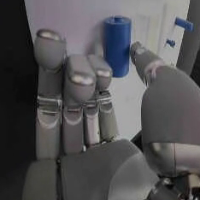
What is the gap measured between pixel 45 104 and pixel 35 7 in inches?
2.79

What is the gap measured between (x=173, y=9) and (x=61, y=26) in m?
0.232

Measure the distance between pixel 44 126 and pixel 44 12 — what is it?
8.1 centimetres

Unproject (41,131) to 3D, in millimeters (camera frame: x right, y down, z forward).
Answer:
(-45, 20, 83)

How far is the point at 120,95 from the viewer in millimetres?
211

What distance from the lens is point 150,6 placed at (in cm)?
14.6

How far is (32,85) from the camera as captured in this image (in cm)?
12.3

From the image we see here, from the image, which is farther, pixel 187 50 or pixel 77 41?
pixel 187 50

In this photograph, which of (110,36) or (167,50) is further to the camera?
(167,50)

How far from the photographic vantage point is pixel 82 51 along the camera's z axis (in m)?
0.132

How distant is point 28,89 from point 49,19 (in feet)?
0.224

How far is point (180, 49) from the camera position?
310mm

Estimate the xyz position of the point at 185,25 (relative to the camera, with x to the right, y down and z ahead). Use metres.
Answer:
(0.180, -0.122, 0.174)

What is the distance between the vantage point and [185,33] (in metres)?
0.281

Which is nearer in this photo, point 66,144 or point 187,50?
point 66,144

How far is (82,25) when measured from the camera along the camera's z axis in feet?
0.377

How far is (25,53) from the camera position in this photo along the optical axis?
10.3 cm
